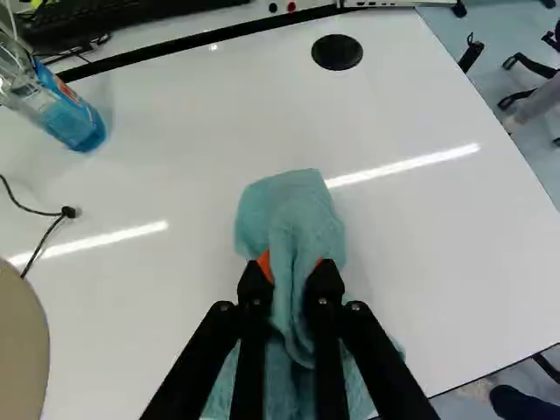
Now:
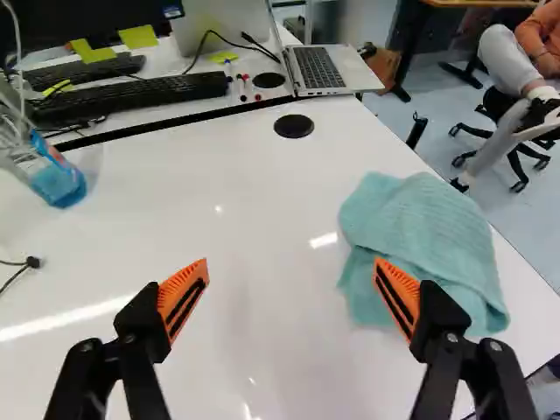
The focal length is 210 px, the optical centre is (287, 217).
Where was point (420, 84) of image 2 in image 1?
out of view
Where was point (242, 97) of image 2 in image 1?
[272, 6]
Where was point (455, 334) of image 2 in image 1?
on the gripper
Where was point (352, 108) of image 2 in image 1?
[411, 28]
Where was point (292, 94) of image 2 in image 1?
[336, 4]
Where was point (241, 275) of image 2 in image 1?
hidden
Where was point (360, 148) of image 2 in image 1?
[417, 88]
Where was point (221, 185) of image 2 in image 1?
[253, 131]
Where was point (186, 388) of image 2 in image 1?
hidden
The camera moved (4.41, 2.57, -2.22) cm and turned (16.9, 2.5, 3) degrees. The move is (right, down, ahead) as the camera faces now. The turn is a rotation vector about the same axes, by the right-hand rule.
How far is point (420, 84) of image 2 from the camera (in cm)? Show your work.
Match in image 1: out of view, so can't triangulate
Estimated depth: about 217.2 cm
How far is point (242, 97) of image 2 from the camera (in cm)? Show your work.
Match in image 1: (272, 6)
Lens distortion: small
With the camera's turn undone = (272, 6) rotated by (-16.9, -2.5, -3) degrees = (259, 105)
Disparity in x = 259 - 242 = 17 px
Pixels from centre = 259 - 287 = -28 px
Depth = (focal length * move right - pixels from centre * move ahead) / disparity = (210 * 4.41 - (-28) * (-2.22)) / 17 = (926.1 - 62.16) / 17 = 863.94 / 17 = 50.8 cm
